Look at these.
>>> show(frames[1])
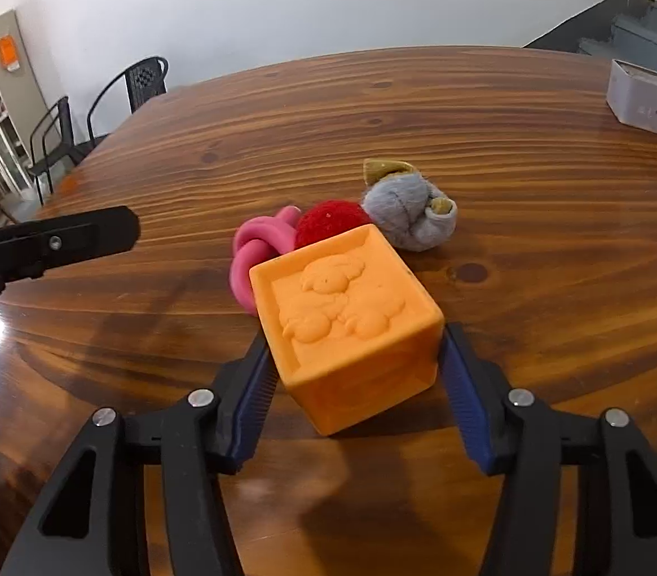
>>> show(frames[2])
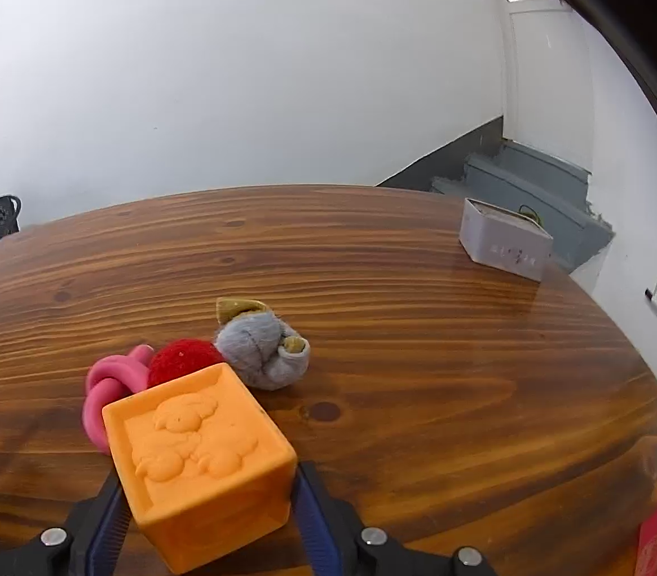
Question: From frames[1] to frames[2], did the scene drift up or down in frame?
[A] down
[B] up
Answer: [A]

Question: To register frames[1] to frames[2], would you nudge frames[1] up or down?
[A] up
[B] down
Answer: [B]

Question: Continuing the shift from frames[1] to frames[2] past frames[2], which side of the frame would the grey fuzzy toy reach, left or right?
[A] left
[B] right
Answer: [A]

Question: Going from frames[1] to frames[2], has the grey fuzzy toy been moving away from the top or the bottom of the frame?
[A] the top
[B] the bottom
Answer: [A]

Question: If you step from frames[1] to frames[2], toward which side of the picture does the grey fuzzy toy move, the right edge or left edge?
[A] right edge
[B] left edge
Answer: [B]

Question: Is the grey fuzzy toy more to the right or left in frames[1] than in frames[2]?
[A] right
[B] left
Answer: [A]

